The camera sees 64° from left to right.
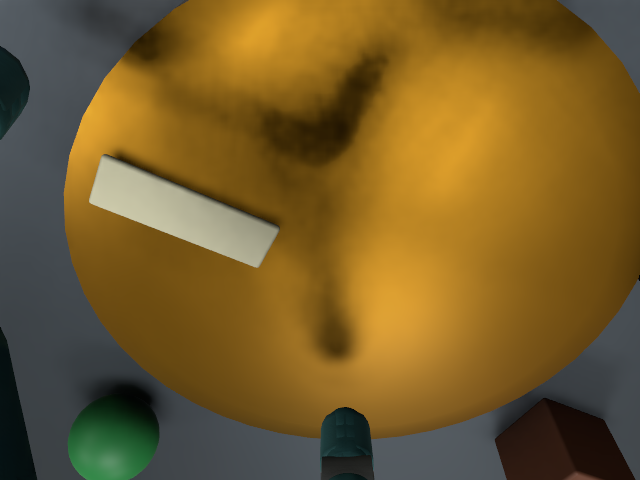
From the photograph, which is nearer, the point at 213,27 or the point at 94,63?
the point at 213,27

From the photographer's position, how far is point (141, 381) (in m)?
0.305

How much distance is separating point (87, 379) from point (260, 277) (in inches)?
6.42

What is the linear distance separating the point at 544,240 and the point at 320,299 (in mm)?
93

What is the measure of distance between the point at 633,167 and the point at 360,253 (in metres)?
0.104

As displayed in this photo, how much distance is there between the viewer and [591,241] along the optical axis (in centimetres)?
20.1

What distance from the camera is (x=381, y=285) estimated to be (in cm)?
21.2

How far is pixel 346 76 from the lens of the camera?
0.164 metres

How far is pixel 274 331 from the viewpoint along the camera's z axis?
0.228 metres

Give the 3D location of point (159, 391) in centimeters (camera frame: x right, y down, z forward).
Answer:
(-9.8, 9.2, 31.0)

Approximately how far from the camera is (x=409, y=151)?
17.8 centimetres

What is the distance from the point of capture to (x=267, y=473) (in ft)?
1.187

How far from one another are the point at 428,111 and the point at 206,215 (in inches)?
3.44

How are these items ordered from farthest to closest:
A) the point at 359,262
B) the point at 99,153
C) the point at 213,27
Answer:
the point at 359,262 > the point at 99,153 > the point at 213,27

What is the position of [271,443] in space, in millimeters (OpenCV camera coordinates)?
(-33, 137, 341)

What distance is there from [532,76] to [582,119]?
0.99 inches

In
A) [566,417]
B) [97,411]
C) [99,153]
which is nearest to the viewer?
[99,153]

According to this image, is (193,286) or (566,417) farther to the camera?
(566,417)

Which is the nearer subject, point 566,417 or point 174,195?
point 174,195

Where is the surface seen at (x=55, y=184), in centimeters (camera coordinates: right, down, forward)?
(-11.9, -2.5, 22.8)

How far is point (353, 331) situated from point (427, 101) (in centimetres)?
10.7

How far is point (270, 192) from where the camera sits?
0.187m

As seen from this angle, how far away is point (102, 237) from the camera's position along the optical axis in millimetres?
201
